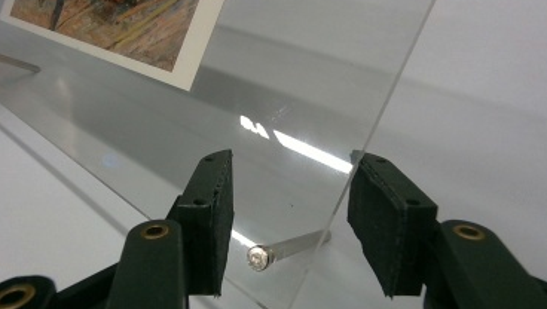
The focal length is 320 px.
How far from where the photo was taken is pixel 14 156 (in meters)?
0.225

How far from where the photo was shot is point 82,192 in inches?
7.77

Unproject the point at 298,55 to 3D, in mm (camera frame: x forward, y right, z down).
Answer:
(258, 19, -79)

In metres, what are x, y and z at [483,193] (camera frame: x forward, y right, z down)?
(0.165, 0.106, 0.020)

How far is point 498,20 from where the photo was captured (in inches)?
10.01

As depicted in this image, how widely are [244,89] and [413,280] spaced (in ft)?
0.624

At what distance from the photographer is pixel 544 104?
0.645ft

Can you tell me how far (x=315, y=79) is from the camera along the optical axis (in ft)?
0.778

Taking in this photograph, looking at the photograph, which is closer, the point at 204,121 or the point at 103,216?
the point at 103,216

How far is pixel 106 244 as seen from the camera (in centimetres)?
17.3

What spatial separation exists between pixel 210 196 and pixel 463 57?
0.230 metres

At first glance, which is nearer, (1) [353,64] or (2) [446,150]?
(2) [446,150]

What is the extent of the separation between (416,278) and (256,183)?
12.0 cm

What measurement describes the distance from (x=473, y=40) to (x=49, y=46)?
0.385 meters

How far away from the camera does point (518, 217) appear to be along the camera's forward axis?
0.511 ft

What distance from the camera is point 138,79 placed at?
0.869 ft

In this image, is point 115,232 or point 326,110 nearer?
point 115,232
